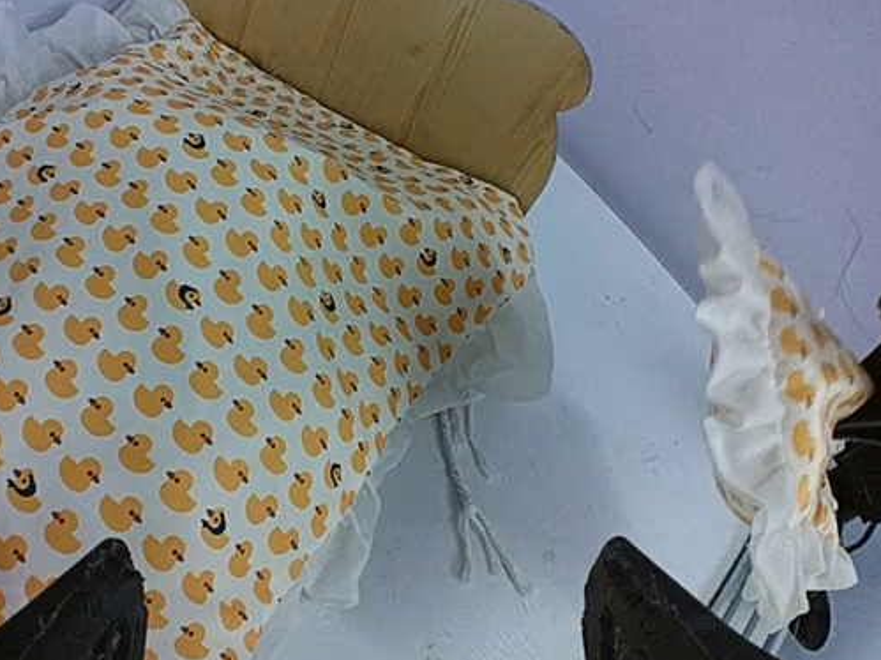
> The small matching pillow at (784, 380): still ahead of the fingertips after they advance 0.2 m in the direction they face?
no
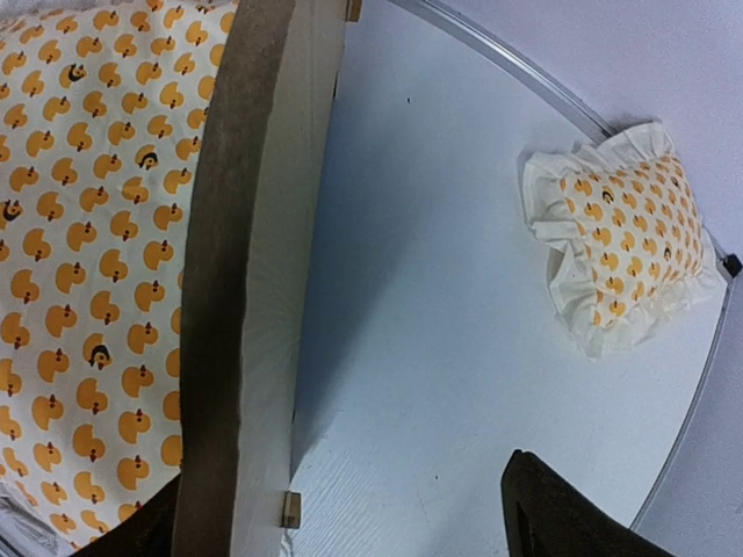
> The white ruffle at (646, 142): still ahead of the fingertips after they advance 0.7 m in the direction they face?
no
